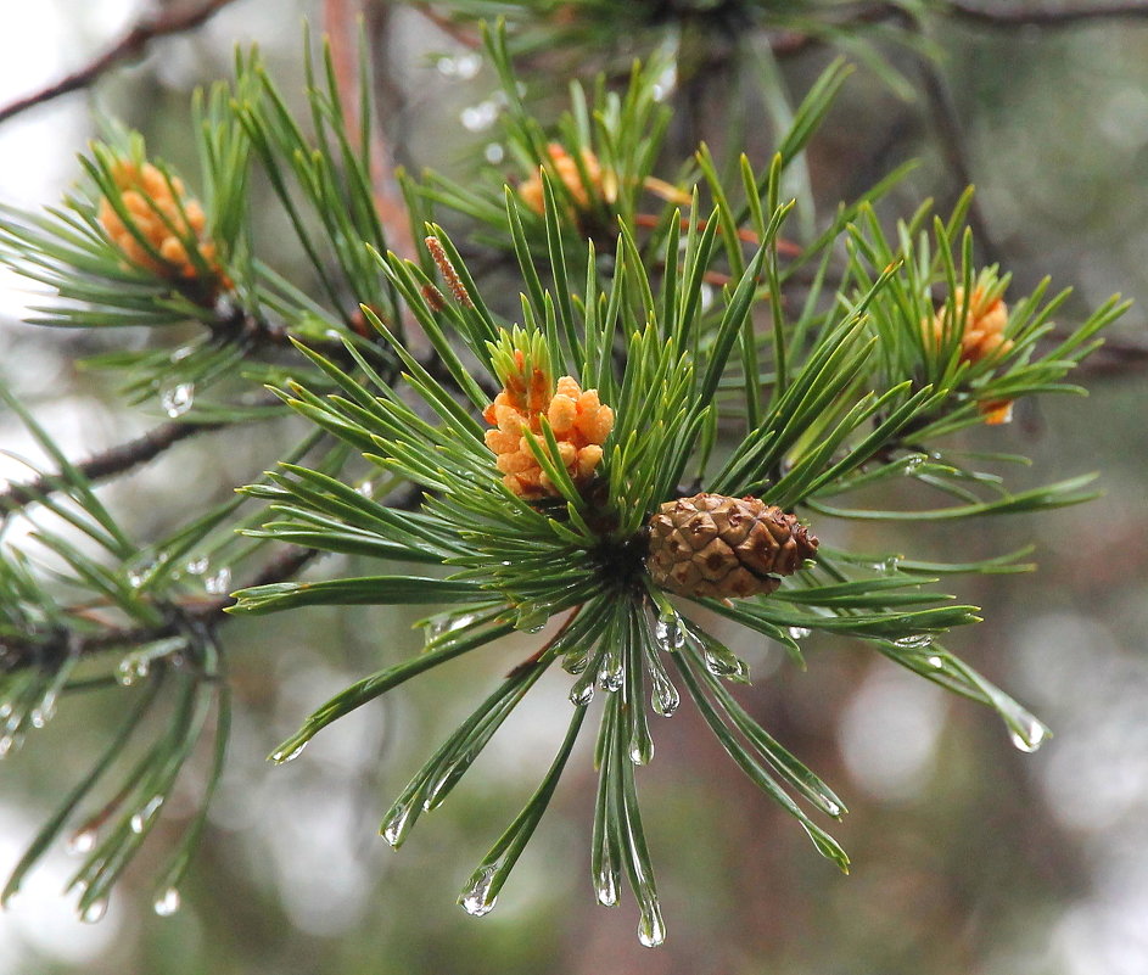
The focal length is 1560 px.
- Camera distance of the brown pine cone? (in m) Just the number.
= 0.279
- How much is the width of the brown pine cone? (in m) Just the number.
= 0.019
